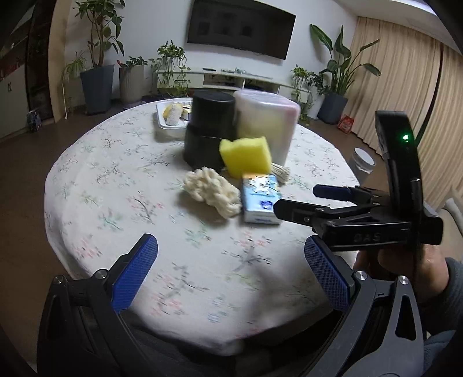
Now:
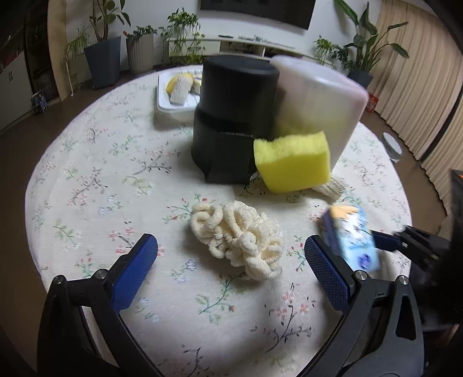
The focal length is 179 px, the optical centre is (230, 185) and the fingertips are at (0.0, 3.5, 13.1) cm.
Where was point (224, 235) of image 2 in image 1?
[203, 185]
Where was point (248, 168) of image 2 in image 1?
[219, 160]
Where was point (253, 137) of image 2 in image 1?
[220, 139]
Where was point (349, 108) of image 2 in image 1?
[283, 119]
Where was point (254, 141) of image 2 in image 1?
[221, 141]
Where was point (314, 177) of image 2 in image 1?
[258, 162]
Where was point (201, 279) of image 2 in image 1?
[188, 220]
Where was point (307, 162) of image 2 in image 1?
[251, 151]
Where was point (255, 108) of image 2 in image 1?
[221, 122]
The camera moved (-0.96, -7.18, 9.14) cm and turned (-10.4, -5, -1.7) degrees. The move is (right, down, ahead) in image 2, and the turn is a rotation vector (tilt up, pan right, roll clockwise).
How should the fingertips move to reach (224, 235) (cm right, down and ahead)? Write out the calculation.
In image 1: (203, 185)
Lens distortion: small
Corrected for the turn = (203, 185) rotated by (10.4, 5, 1.7) degrees = (219, 152)
Shift in y = 152 - 235 = -83 px
Pixels from centre = 152 - 185 = -33 px
Depth = (focal length × move down - pixels from centre × move ahead) / shift = (179 × (-7.18) - (-33) × 9.14) / (-83) = (-1285.22 - (-301.62)) / (-83) = -983.6 / (-83) = 11.9 cm
Right of the camera = (x - centre x) × depth / focal length = (224 - 230) × 11.9 / 179 = -0.4 cm
Down from the camera = (y - centre y) × depth / focal length = (235 - 185) × 11.9 / 179 = 3.3 cm
Offset = (right, down, depth) - fingertips = (-0.4, 3.3, 11.9) - (0.0, 3.5, 13.1) = (-0.4, -0.2, -1.2) cm
Would closing now pinch that exact spot? yes
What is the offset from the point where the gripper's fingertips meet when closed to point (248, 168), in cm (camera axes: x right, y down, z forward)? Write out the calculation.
In image 1: (219, 160)
Lens distortion: small
Corrected for the turn = (219, 160) rotated by (10.4, 5, 1.7) degrees = (236, 126)
Shift in y = 126 - 168 = -42 px
Pixels from centre = 126 - 185 = -59 px
Depth = (focal length × move down - pixels from centre × move ahead) / shift = (179 × (-7.18) - (-59) × 9.14) / (-42) = (-1285.22 - (-539.26)) / (-42) = -745.96 / (-42) = 17.8 cm
Right of the camera = (x - centre x) × depth / focal length = (248 - 230) × 17.8 / 179 = 1.8 cm
Down from the camera = (y - centre y) × depth / focal length = (168 - 185) × 17.8 / 179 = -1.7 cm
Offset = (right, down, depth) - fingertips = (1.8, -1.7, 17.8) - (0.0, 3.5, 13.1) = (1.8, -5.2, 4.7) cm
Would closing now pinch that exact spot? no
